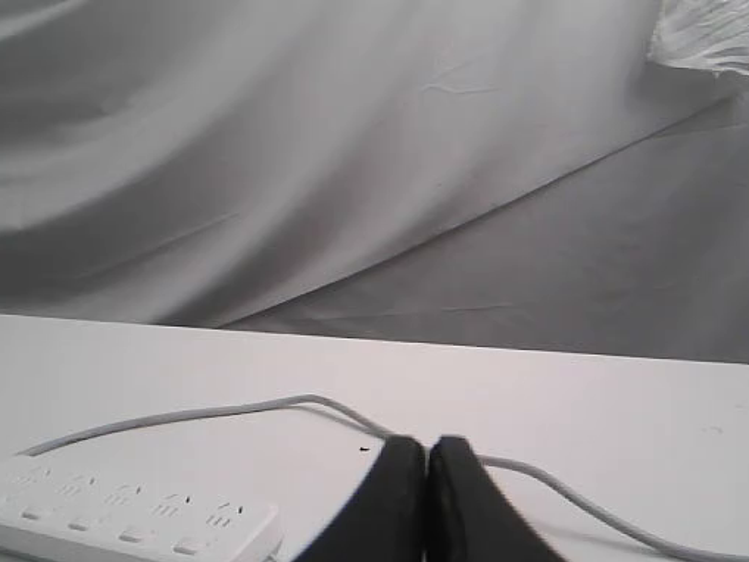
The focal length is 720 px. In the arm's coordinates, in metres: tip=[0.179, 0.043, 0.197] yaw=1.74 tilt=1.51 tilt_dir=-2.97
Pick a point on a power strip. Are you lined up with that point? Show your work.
Power strip: at (187, 543)
Spot straight below the gripper: below the image
Gap right in the image ≈ -0.153 m
Gap up in the image ≈ 0.248 m
Image right, in the arm's axes = (cos(yaw), sin(yaw)) = (cos(1.74), sin(1.74)) = (-0.168, 0.986)
Image up, in the arm's axes = (-sin(yaw), cos(yaw)) = (-0.986, -0.168)
Move = gap right × image right + gap up × image up = -0.153 × (-0.168, 0.986) + 0.248 × (-0.986, -0.168) = (-0.219, -0.193) m
Target = tip + move = (0.179, 0.043) + (-0.219, -0.193) = (-0.040, -0.150) m
Length of the move = √((-0.219)² + (-0.193)²) = 0.292 m
Lined up (within 0.02 m)? 0.292 ≥ 0.02, so no
